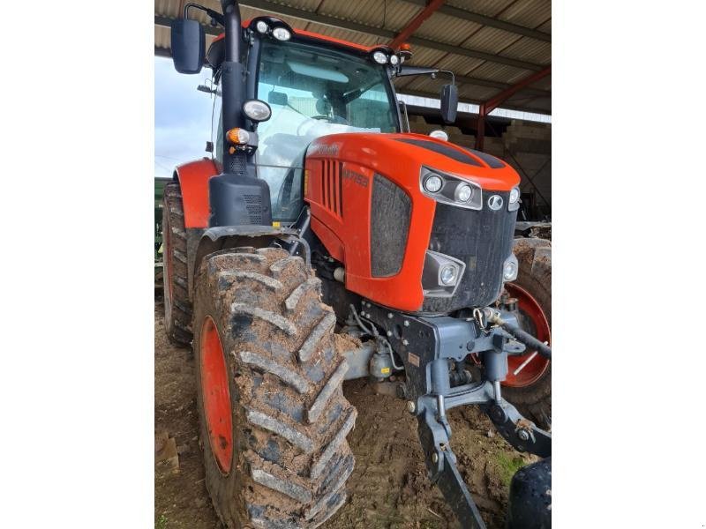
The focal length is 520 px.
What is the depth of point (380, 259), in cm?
315.8
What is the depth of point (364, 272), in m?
3.29
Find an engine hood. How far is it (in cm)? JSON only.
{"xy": [414, 157], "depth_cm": 292.0}
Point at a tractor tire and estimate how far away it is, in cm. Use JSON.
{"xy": [541, 294], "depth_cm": 398.5}
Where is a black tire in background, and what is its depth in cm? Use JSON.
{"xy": [176, 268], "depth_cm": 472.2}
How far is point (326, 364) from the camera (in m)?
2.67
